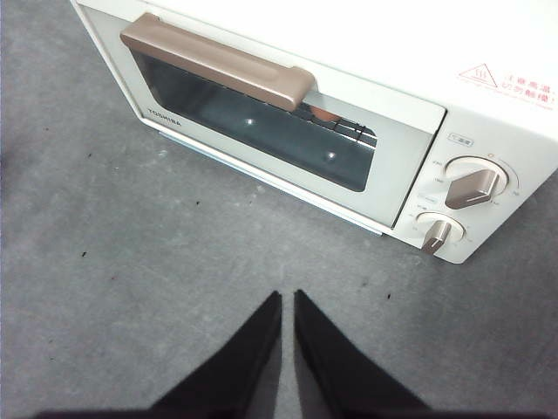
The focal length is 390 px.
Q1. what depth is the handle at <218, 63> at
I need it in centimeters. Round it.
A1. approx. 25 centimeters

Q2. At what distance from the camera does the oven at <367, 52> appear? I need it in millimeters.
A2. approx. 230 millimeters

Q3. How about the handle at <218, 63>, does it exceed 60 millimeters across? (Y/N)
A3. N

